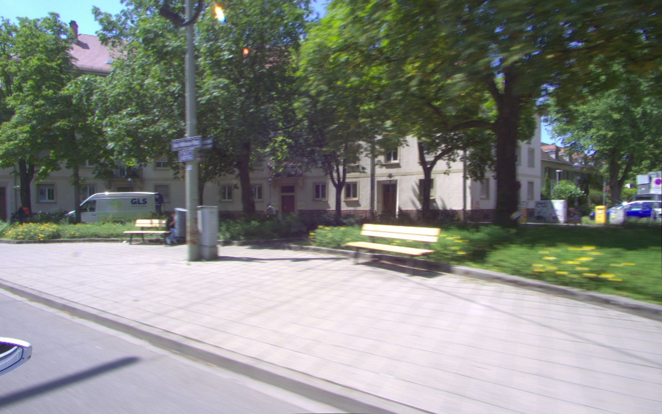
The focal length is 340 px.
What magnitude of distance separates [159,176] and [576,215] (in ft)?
110

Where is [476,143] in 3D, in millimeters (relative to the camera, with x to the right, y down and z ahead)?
(9105, -4216, 21202)

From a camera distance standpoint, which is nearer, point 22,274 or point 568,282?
point 568,282

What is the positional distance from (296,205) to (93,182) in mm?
18635

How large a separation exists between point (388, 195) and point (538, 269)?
82.6 feet

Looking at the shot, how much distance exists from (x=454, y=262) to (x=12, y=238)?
16810mm

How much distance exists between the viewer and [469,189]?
1024 inches

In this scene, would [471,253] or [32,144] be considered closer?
[471,253]

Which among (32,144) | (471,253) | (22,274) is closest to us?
(471,253)

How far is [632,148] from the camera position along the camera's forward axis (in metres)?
32.2

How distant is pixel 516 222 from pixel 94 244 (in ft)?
47.8

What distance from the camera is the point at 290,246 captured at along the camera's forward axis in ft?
33.0

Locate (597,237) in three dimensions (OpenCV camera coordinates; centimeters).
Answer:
(603, 53, 768)

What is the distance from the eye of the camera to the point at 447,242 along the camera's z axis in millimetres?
6915

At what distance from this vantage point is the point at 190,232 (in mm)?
8512

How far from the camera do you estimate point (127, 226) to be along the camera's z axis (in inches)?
549

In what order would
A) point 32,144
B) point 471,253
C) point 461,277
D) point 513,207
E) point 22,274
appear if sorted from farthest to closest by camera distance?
point 32,144 → point 513,207 → point 22,274 → point 471,253 → point 461,277

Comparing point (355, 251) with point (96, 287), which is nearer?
point (96, 287)

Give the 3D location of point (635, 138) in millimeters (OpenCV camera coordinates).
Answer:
(29381, -6978, 32680)

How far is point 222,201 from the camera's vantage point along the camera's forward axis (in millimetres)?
32963

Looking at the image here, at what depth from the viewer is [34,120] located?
17.5m

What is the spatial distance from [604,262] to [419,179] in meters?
23.7

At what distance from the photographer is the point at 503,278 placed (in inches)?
221
